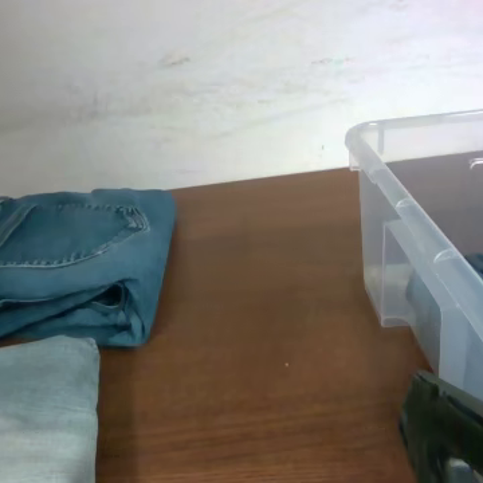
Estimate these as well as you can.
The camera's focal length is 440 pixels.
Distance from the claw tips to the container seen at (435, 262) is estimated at 15 centimetres.
